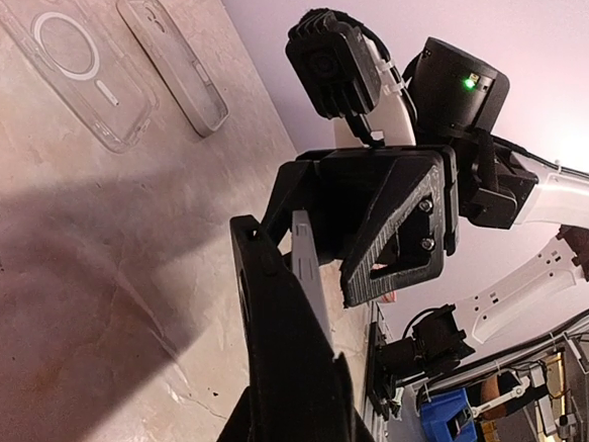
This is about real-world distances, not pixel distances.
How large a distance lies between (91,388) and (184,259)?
10.5cm

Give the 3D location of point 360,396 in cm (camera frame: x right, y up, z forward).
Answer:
(8.2, -21.9, 40.4)

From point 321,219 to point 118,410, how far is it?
0.141 meters

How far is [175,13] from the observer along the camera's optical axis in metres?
0.350

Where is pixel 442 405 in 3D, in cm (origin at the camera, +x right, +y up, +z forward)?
(34.1, -42.3, 70.0)

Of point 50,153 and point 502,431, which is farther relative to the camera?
point 502,431

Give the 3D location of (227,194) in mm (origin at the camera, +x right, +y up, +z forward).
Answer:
(-57, 23, 304)

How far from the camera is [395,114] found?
190 millimetres

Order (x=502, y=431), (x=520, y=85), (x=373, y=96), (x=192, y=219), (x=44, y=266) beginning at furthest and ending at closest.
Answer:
(x=502, y=431), (x=520, y=85), (x=192, y=219), (x=373, y=96), (x=44, y=266)

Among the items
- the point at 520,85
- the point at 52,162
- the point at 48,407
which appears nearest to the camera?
the point at 48,407

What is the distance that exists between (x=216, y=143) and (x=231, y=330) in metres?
0.176

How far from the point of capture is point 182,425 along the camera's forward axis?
14.9cm

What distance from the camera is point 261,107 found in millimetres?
516

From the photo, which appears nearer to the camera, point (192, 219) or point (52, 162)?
point (52, 162)

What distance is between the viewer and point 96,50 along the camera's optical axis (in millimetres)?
196

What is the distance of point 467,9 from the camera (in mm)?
555

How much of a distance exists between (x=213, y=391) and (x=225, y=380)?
1.5 centimetres

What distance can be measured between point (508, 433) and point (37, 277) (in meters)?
4.330

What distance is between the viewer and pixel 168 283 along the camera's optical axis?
18.8cm

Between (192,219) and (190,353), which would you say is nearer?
(190,353)

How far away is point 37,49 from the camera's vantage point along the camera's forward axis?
0.476 ft

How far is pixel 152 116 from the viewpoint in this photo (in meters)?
0.236
